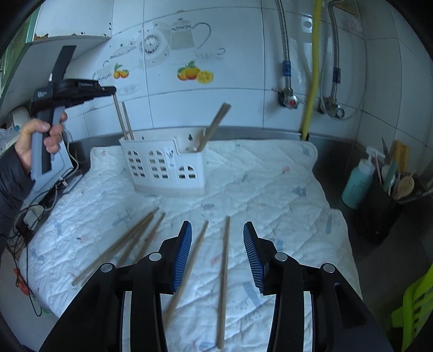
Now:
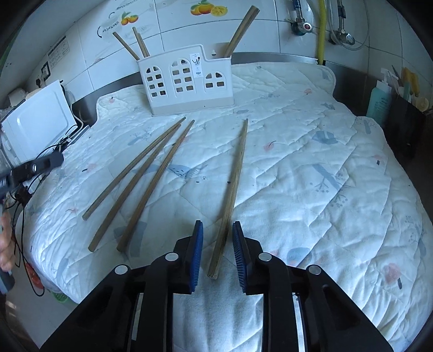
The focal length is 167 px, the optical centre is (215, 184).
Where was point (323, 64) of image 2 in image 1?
[306, 138]
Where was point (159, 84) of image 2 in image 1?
[139, 167]
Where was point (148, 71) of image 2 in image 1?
[129, 153]
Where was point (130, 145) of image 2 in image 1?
[114, 226]
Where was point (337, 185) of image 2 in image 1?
[258, 302]
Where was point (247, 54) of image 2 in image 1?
[229, 128]
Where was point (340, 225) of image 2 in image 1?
[245, 333]
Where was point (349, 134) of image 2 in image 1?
[302, 240]
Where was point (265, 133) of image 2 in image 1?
[219, 240]
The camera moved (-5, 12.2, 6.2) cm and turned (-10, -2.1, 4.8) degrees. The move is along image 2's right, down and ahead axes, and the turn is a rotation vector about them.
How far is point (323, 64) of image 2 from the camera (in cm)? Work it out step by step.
Match in image 1: (306, 138)
Lens distortion: too large to triangulate
Depth ≈ 30.4 cm
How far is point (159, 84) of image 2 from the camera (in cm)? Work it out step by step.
Match in image 1: (139, 167)
Lens distortion: too large to triangulate
Depth ≈ 28.8 cm
